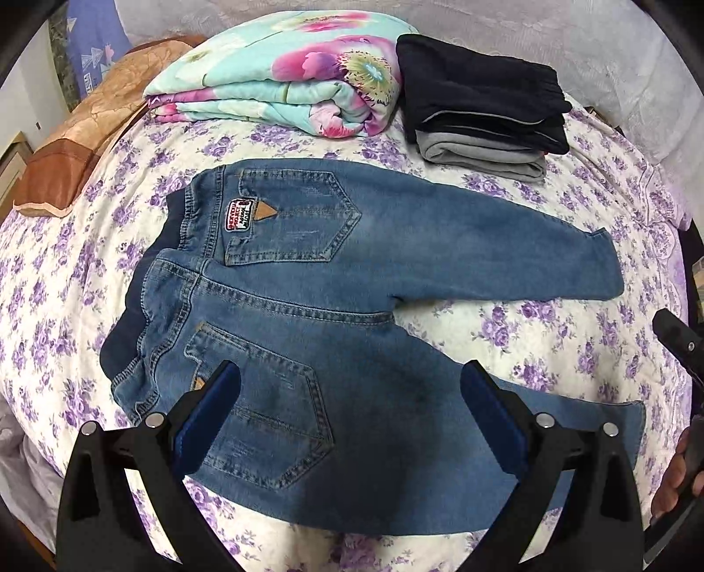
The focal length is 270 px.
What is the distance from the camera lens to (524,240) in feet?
0.899

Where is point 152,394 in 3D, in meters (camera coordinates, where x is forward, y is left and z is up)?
(0.164, 0.161, -0.084)

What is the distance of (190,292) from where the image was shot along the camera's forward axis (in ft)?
0.627

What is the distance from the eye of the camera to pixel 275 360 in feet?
0.613

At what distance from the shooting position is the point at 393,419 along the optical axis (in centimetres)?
17.8

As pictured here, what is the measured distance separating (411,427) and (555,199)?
1.393 ft

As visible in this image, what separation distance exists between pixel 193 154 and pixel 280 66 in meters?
0.166

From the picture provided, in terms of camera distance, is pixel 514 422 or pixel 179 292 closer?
pixel 514 422

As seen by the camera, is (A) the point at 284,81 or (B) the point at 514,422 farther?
(A) the point at 284,81

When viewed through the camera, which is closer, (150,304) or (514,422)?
(514,422)

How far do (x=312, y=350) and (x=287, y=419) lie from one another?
5.5 cm

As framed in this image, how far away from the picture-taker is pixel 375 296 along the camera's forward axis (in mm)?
226

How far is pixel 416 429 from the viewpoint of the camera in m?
0.176

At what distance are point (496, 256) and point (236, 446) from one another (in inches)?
11.73

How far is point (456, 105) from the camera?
244mm

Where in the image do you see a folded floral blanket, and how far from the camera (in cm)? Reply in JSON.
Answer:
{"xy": [281, 94], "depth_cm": 28.6}

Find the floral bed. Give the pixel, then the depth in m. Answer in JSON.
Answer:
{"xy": [528, 334], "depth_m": 0.243}

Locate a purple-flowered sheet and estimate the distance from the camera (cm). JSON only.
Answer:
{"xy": [549, 334], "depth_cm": 24.3}

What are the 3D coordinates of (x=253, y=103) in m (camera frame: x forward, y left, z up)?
(0.300, 0.138, 0.267)

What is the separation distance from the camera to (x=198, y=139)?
0.303 meters
